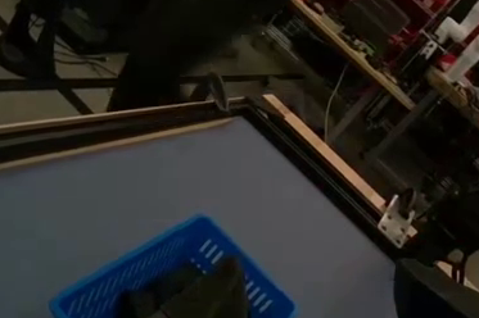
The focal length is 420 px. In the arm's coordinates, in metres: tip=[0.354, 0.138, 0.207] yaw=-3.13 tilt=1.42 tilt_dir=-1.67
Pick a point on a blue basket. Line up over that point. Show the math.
Blue basket: pixel (129, 292)
Going straight down, the gripper lands: below the image
Offset right in the image ≈ -0.021 m
Offset up in the image ≈ 0.133 m
Image right, in the arm's axes = (cos(yaw), sin(yaw)) = (cos(-3.13), sin(-3.13)) = (-1.000, -0.012)
Image up, in the arm's axes = (-sin(yaw), cos(yaw)) = (0.012, -1.000)
Move = offset right × image right + offset up × image up = -0.021 × (-1.000, -0.012) + 0.133 × (0.012, -1.000) = (0.023, -0.133) m
Goal = tip + move = (0.354, 0.138) + (0.023, -0.133) = (0.377, 0.005) m
Length of the move = √(0.023² + (-0.133)²) = 0.135 m
Lined up already (within 0.02 m)? 0.135 ≥ 0.02, so no
